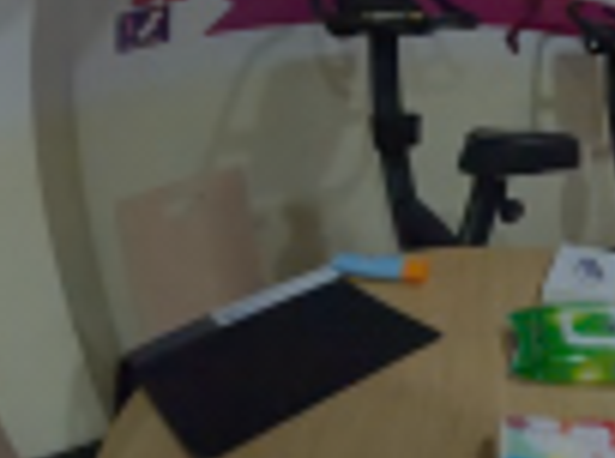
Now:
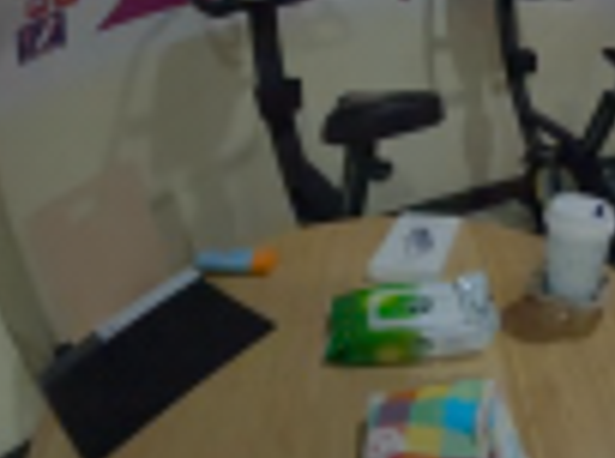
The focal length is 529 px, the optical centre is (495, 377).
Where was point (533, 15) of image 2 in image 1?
out of view
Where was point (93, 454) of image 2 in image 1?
[205, 450]
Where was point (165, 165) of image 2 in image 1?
[263, 188]
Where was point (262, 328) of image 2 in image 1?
[425, 335]
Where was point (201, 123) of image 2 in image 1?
[305, 150]
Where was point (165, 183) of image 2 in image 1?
[261, 207]
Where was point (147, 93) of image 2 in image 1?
[251, 108]
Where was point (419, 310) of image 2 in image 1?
out of view
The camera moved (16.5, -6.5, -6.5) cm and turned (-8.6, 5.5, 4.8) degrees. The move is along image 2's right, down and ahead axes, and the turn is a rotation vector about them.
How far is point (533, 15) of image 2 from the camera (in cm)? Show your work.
Match in image 1: out of view, so can't triangulate
Estimated depth ≈ 229.0 cm
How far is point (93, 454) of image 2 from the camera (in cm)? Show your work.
Match in image 1: (205, 450)
Lens distortion: too large to triangulate
Estimated depth ≈ 47.2 cm
